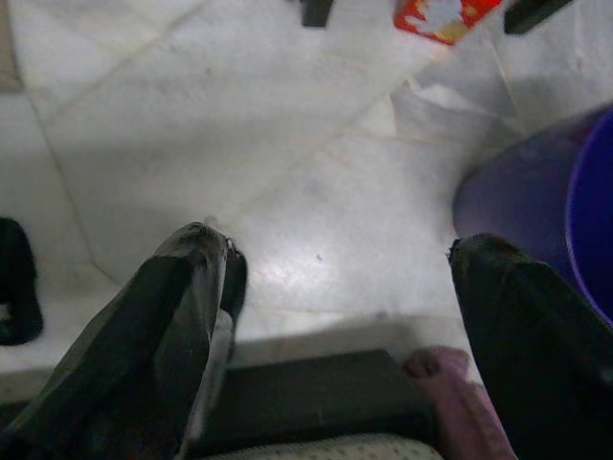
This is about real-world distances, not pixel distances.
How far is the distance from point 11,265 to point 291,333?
421 mm

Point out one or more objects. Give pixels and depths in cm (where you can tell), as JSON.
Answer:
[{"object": "red box", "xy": [441, 17], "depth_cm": 57.2}, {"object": "purple bin", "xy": [575, 212]}]

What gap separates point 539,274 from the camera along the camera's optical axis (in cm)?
7.3

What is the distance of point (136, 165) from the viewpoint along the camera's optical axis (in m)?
0.594

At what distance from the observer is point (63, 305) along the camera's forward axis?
1.938 ft

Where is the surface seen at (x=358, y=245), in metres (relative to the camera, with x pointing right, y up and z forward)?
(0.083, -0.033, 0.643)

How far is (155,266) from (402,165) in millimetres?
609

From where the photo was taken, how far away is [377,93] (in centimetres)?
63.0

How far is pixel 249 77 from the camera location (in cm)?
60.5

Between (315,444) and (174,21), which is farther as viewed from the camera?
(174,21)

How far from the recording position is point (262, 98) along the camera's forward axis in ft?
1.998

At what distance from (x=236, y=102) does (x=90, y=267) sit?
340mm

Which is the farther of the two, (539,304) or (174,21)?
(174,21)

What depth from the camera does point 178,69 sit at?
0.592 metres

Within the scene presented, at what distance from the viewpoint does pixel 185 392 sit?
0.232 ft

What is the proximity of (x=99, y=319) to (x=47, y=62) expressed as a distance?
2.191ft

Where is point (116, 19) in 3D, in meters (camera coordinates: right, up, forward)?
(-0.287, 0.308, 0.577)
